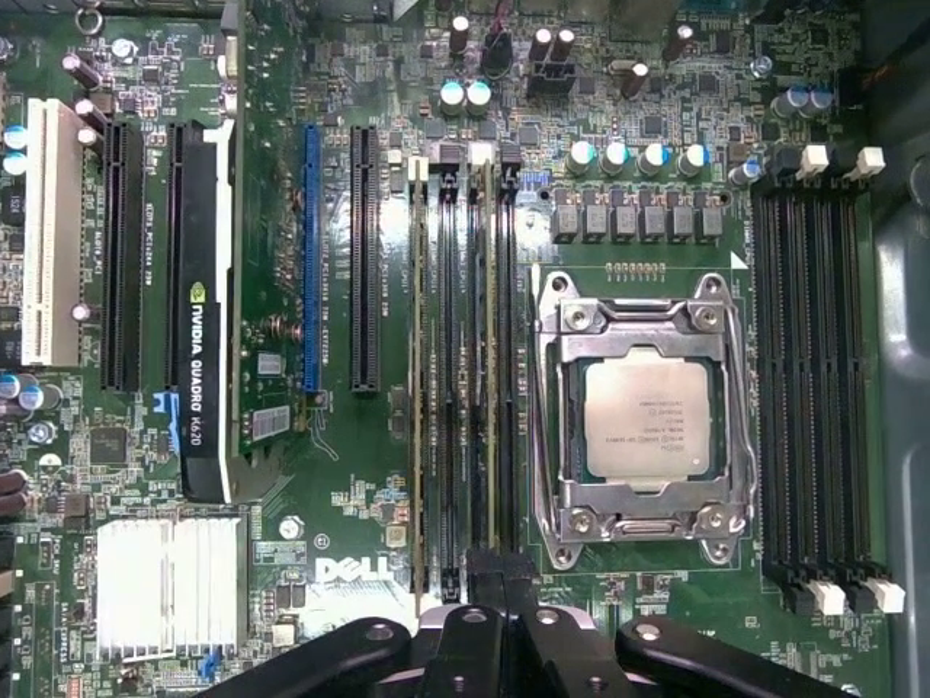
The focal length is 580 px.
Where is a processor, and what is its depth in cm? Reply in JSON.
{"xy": [651, 420], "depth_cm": 19.6}
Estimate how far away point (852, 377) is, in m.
0.20
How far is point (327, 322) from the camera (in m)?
0.20
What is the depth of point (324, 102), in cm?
20.3
